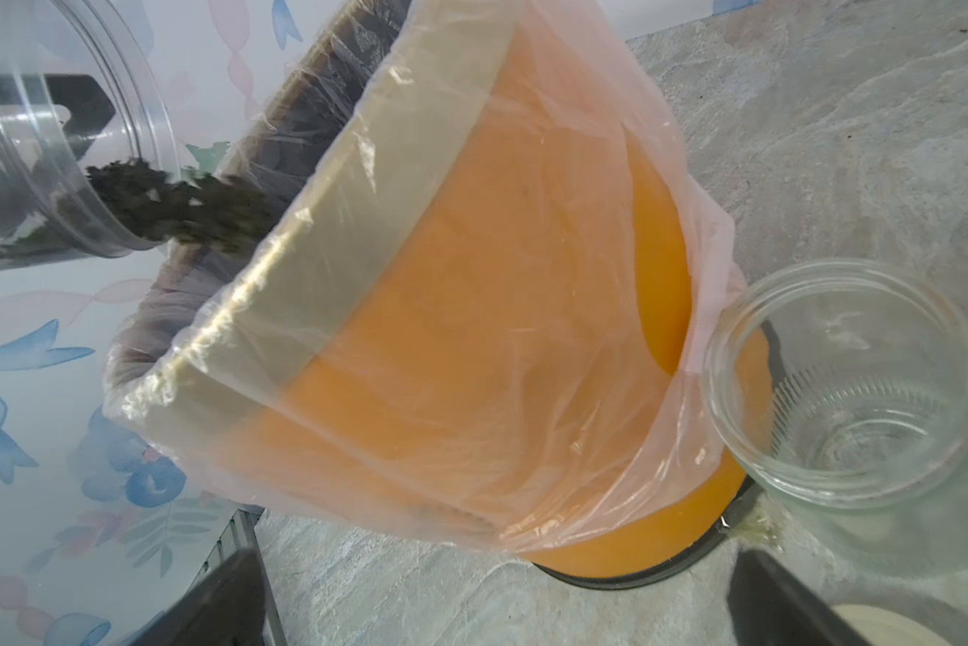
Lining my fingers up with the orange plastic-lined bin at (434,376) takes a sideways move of 2.3 cm to the left.
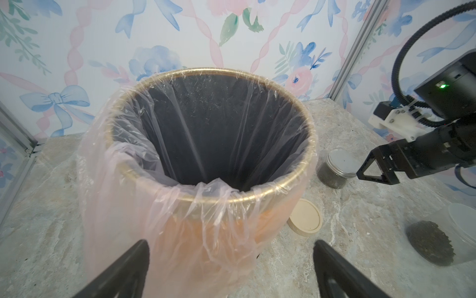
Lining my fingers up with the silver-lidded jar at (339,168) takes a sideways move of 26.5 cm to the right.
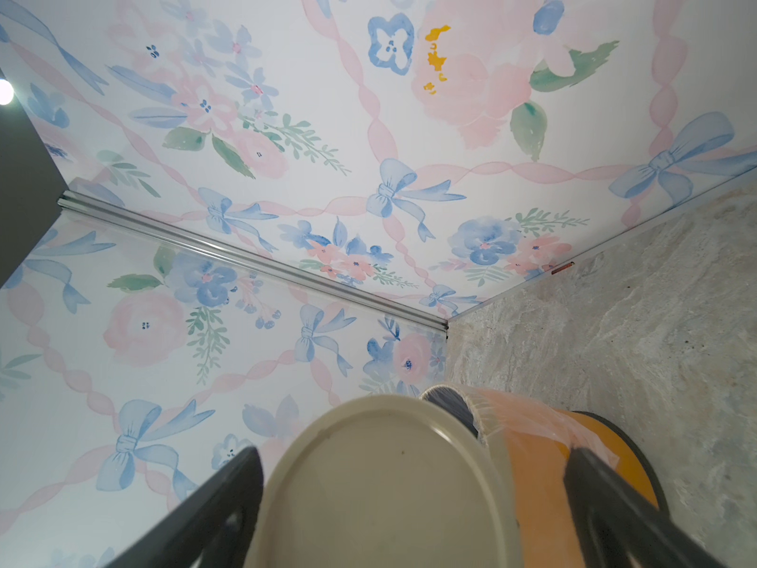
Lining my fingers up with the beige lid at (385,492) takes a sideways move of 1.1 cm to the left.
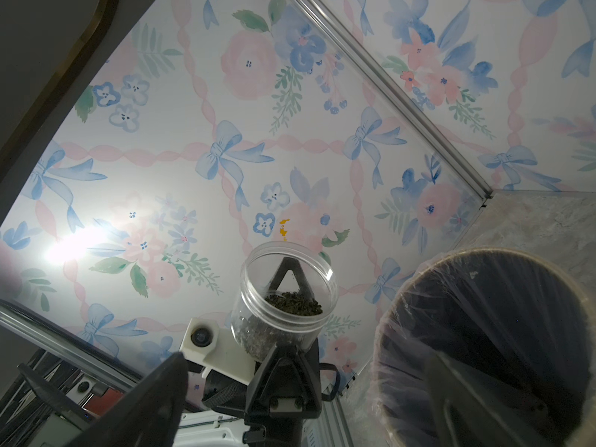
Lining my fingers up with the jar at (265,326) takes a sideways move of 3.8 cm to the left.
